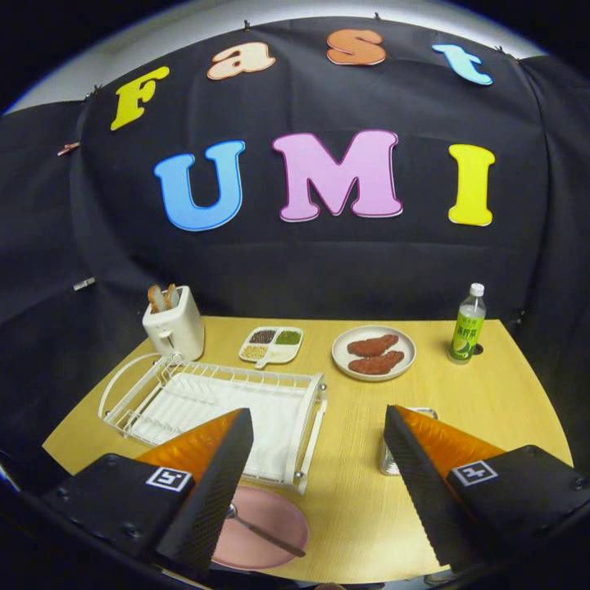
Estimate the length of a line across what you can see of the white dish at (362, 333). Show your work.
Actual span ≈ 20.4 cm
Opposite edges: (332, 353), (415, 353)
Apparent span = 415 - 332 = 83 px
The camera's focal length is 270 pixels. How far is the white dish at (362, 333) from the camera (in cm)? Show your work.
Distance = focal length * actual span / apparent span = 270 * 20.4 / 83 = 66.4 cm
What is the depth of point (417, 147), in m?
0.601
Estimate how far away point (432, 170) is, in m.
0.631
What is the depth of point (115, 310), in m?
0.890
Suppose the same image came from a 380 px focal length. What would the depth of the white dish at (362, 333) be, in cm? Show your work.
Distance = focal length * actual span / apparent span = 380 * 20.4 / 83 = 93.4 cm
